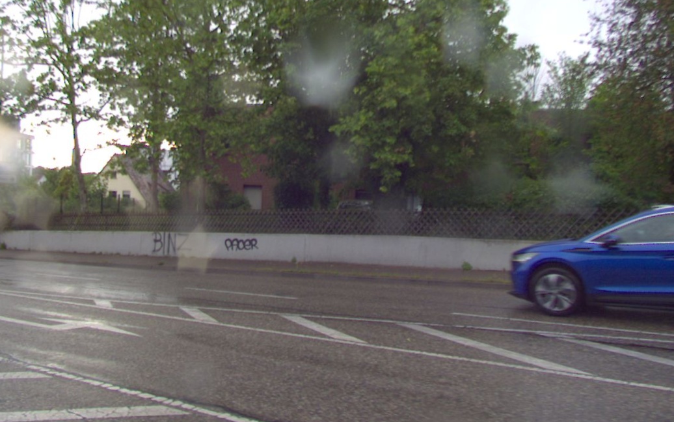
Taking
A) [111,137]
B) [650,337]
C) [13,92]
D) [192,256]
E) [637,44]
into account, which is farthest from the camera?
[111,137]

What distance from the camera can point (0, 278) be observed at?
16.1 metres

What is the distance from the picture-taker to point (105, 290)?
13266 mm

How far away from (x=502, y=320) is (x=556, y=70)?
31455 mm

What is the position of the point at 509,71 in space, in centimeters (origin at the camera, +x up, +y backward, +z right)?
(385, -1919, 484)

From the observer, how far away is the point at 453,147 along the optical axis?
16655mm

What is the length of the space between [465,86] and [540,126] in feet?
9.71

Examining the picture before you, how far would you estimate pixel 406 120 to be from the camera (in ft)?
55.1

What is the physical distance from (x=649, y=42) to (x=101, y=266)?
650 inches

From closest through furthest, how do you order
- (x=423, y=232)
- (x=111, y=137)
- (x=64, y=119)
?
(x=423, y=232), (x=111, y=137), (x=64, y=119)

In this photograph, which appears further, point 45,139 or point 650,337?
point 45,139

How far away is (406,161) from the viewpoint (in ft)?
54.4

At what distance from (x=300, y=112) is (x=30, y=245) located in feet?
51.3

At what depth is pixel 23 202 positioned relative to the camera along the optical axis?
31086 mm

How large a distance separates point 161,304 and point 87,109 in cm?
1784

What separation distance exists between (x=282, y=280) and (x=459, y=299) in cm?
540

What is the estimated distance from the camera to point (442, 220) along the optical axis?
18.6 metres

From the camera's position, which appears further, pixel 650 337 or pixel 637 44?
pixel 637 44

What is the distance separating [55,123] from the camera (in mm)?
28187

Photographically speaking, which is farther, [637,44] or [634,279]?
[637,44]

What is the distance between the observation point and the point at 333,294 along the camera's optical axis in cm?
1297

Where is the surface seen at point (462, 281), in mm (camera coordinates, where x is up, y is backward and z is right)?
(-1446, -14115, 2588)

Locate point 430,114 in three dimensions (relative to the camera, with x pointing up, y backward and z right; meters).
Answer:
(2.29, -16.35, 2.25)
